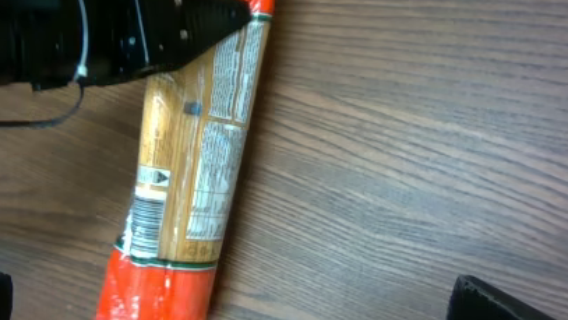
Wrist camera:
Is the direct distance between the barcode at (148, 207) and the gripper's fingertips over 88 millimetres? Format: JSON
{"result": true}
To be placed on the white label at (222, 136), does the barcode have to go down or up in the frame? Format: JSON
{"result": "up"}
